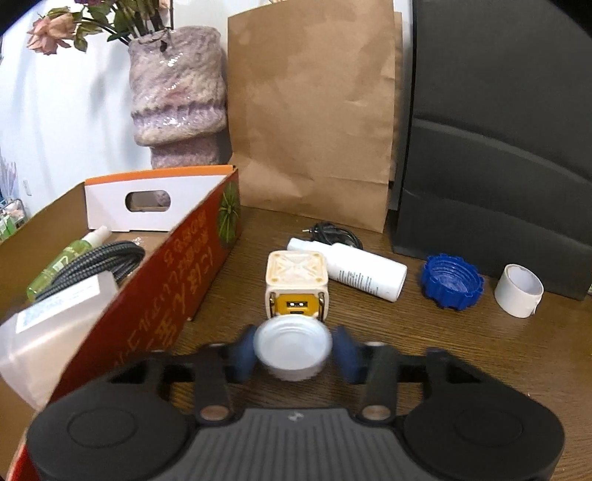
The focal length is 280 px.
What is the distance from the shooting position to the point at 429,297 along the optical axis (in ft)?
0.667

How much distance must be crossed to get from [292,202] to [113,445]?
0.294m

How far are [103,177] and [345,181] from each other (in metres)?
0.289

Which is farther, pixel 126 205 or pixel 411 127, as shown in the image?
pixel 126 205

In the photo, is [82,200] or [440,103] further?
[82,200]

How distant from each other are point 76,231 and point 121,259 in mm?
226

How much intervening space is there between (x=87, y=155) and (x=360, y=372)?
31.10 inches

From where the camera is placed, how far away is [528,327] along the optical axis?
0.169 metres

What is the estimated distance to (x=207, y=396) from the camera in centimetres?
6.3

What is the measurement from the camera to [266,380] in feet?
0.487

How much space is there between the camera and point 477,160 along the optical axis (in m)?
0.182

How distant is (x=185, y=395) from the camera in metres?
0.125

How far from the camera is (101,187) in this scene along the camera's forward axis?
267mm

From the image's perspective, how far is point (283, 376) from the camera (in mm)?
118

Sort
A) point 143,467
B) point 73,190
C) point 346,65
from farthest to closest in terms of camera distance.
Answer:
point 73,190 > point 346,65 > point 143,467

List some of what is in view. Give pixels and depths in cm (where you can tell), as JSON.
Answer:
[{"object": "white ring", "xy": [518, 289]}, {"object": "blue cap", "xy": [451, 281], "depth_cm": 20.0}, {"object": "white tube bottle", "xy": [363, 274], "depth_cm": 19.4}, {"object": "white cap", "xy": [292, 342], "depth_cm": 12.6}, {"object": "vase", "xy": [177, 104], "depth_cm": 25.2}, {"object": "brown paper bag", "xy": [314, 123], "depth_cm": 25.6}]

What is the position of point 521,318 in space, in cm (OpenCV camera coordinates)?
(19.3, 4.4, 17.8)

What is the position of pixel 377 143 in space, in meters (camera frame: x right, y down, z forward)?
(0.080, -0.124, 0.246)
